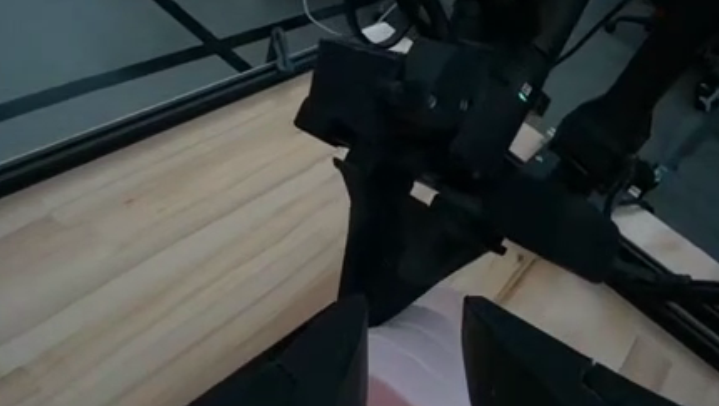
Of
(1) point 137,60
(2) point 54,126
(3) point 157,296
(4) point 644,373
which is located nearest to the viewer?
(3) point 157,296

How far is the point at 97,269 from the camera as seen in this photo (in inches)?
18.72

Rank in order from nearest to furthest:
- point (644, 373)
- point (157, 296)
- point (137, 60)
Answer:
1. point (157, 296)
2. point (644, 373)
3. point (137, 60)

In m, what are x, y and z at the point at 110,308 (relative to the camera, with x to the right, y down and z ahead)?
(-0.211, 0.089, 0.454)

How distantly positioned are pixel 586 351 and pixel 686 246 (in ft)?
0.928

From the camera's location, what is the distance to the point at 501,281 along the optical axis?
0.592 m

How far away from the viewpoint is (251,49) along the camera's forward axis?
2.382m

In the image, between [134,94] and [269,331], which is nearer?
[269,331]

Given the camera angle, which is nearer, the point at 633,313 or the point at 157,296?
the point at 157,296

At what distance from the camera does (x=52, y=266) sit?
466 millimetres

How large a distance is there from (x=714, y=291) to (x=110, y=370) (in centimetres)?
58.9

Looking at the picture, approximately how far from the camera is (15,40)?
200.3 cm

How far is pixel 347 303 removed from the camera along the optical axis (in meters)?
0.099

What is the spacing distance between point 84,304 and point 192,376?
0.112m

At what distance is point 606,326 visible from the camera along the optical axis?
592mm

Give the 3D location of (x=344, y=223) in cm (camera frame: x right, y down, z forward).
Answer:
(-1.6, 2.2, 59.1)

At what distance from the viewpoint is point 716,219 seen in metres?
2.214

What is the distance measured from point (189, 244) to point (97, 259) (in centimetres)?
8.1

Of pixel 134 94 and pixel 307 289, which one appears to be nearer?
pixel 307 289

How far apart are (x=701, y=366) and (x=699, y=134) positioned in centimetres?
212.8

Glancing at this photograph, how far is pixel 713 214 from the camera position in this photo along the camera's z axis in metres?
2.235

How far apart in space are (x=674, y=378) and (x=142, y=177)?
1.986ft

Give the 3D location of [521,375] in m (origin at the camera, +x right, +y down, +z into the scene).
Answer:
(0.022, 0.024, 0.073)
